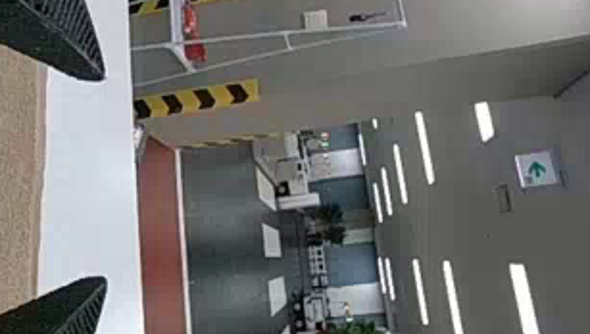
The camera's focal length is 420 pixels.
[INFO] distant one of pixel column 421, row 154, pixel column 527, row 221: pixel column 421, row 154
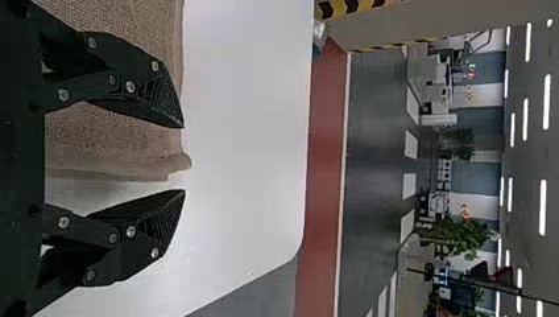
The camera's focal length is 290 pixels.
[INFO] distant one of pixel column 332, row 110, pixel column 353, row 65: pixel column 353, row 65
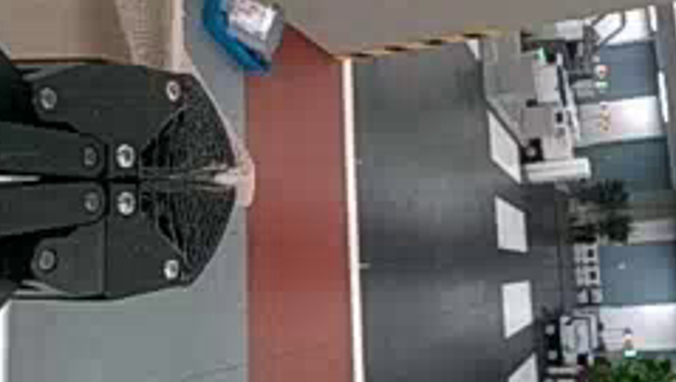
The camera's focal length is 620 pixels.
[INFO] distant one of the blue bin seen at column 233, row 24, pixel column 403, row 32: pixel column 403, row 32
